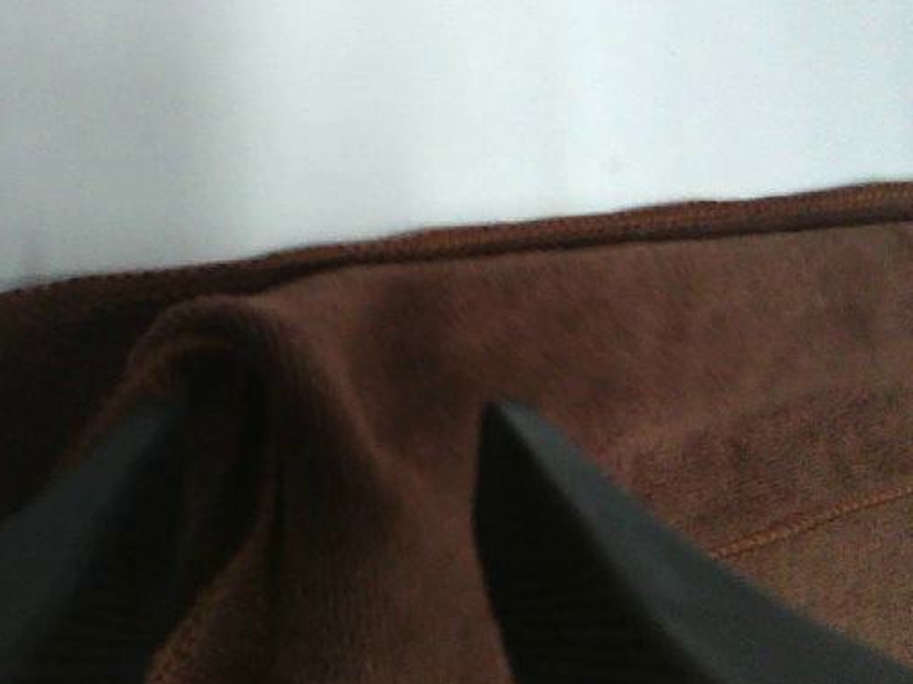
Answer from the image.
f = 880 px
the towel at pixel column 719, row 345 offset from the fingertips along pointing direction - 75mm
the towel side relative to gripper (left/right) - Right
